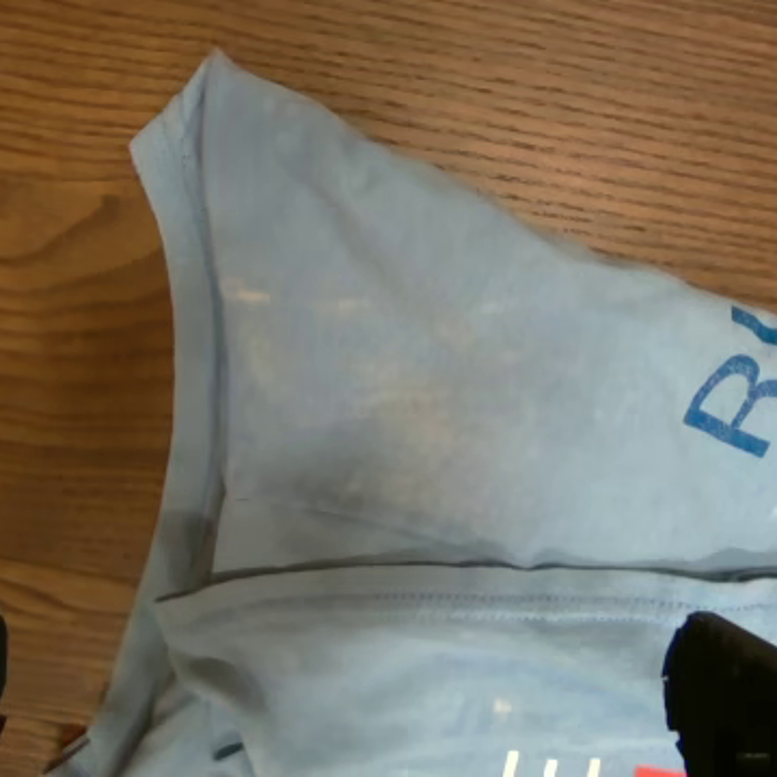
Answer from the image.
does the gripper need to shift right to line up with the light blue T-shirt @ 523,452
Yep.
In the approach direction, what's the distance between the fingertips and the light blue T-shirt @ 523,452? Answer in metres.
0.114 m.
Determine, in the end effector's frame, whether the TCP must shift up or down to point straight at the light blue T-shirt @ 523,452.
Down.
